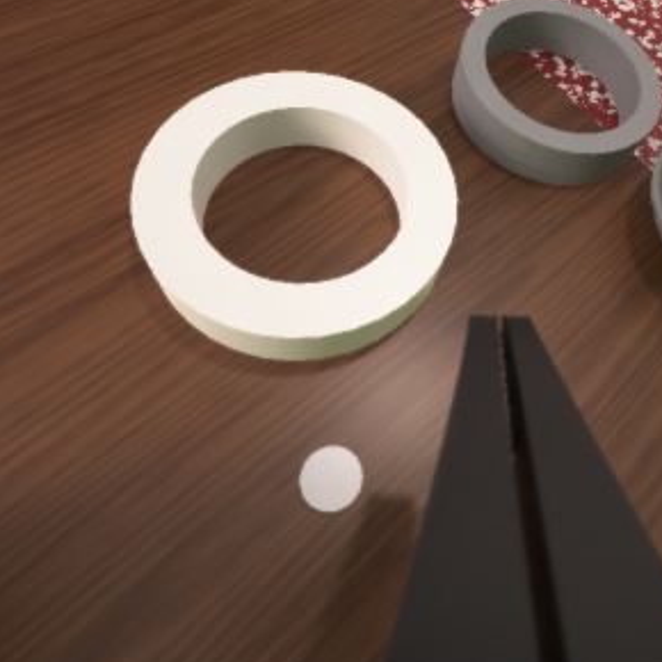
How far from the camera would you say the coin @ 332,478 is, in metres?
around 0.20 m

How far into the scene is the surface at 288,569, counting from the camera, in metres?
around 0.19 m

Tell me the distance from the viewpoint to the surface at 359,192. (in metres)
around 0.24 m

